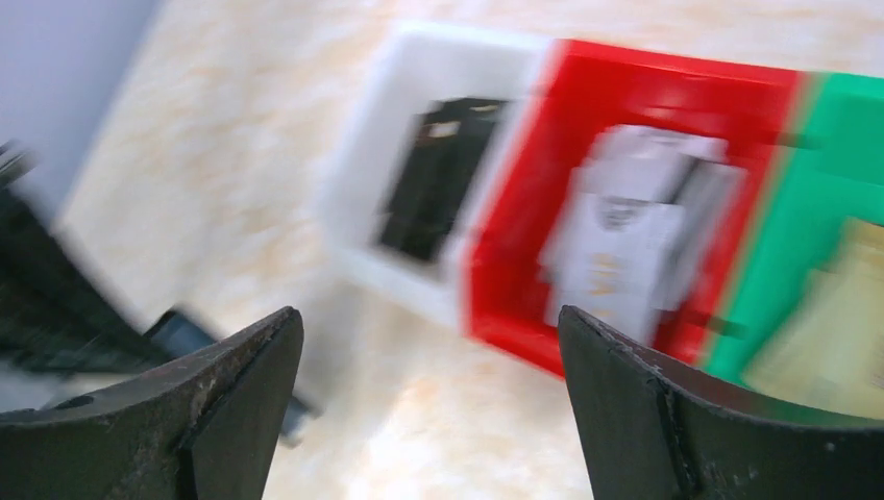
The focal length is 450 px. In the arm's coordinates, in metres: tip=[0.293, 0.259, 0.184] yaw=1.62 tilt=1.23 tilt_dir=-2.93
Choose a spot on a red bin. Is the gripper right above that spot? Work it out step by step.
Red bin: at (615, 85)
Where the gripper would land: (523, 353)
Gap right in the picture ≈ 0.069 m
Gap up in the picture ≈ 0.147 m
Picture right, in the arm's axes = (cos(yaw), sin(yaw)) = (cos(1.62), sin(1.62)) = (-0.049, 0.999)
Picture up, in the arm's axes = (-sin(yaw), cos(yaw)) = (-0.999, -0.049)
Move = gap right · picture right + gap up · picture up = 0.069 · (-0.049, 0.999) + 0.147 · (-0.999, -0.049) = (-0.150, 0.062) m
New position = tip + move = (0.293, 0.259) + (-0.150, 0.062) = (0.143, 0.321) m
Length of the move = √((-0.150)² + 0.062²) = 0.162 m
Lined up (within 0.02 m)? 0.162 ≥ 0.02, so no
